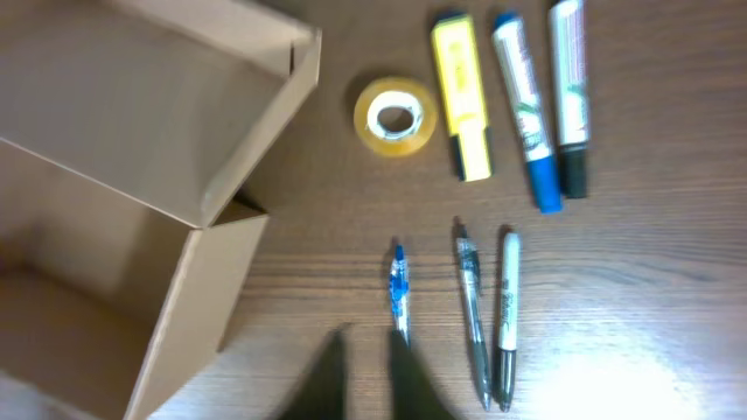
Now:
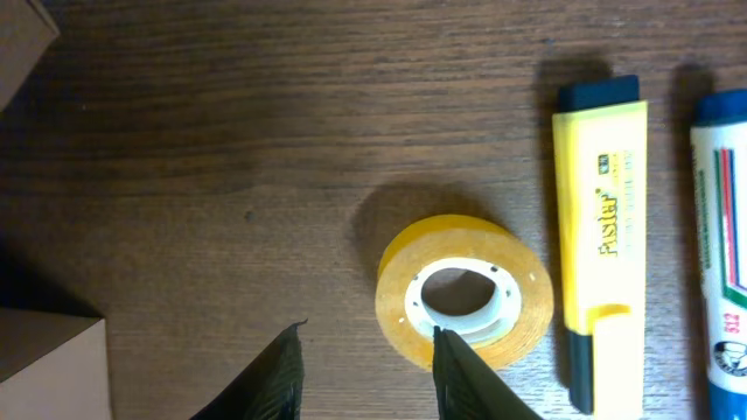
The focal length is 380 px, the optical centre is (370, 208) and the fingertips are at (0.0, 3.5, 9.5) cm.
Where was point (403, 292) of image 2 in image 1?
[366, 112]
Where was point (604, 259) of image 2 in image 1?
[460, 92]
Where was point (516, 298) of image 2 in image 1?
[421, 114]
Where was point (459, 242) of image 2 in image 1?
[391, 84]
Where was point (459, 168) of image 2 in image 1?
[394, 62]
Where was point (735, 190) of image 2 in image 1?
[510, 57]
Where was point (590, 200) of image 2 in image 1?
[449, 64]
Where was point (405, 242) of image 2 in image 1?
[365, 89]
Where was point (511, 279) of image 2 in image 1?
[417, 102]
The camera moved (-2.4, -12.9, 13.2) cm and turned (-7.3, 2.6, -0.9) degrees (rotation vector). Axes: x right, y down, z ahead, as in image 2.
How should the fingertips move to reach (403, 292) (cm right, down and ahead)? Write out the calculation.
In image 1: (366, 112)
Lens distortion: small
Corrected for the turn = (366, 112) rotated by (7.3, -2.6, 0.9) degrees = (350, 58)
Parallax in y = 58 - 292 = -234 px
Pixels from centre = 58 - 208 = -150 px
Depth = (focal length * move down - pixels from centre * move ahead) / parallax = (380 * (-12.9) - (-150) * 13.2) / (-234) = (-4902 - (-1980)) / (-234) = -2922 / (-234) = 12.5 cm
Right of the camera = (x - centre x) * depth / focal length = (403 - 370) * 12.5 / 380 = 1.1 cm
Down from the camera = (y - centre y) * depth / focal length = (292 - 208) * 12.5 / 380 = 2.8 cm
From the fingertips = (right, down, depth) - fingertips = (1.1, 2.8, 12.5) - (0.0, 3.5, 9.5) = (1.1, -0.7, 3.0) cm
Would the fingertips close on that exact spot? no
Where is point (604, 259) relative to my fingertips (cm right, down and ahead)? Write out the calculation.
In image 1: (460, 92)
Lens distortion: small
Corrected for the turn = (460, 92) rotated by (7.3, -2.6, 0.9) degrees = (448, 39)
Parallax in y = 39 - 259 = -220 px
Pixels from centre = 39 - 208 = -169 px
Depth = (focal length * move down - pixels from centre * move ahead) / parallax = (380 * (-12.9) - (-169) * 13.2) / (-220) = (-4902 - (-2230.8)) / (-220) = -2671.2 / (-220) = 12.1 cm
Right of the camera = (x - centre x) * depth / focal length = (604 - 370) * 12.1 / 380 = 7.5 cm
Down from the camera = (y - centre y) * depth / focal length = (259 - 208) * 12.1 / 380 = 1.6 cm
From the fingertips = (right, down, depth) - fingertips = (7.5, 1.6, 12.1) - (0.0, 3.5, 9.5) = (7.5, -1.9, 2.6) cm
Would the fingertips close on that exact spot? no
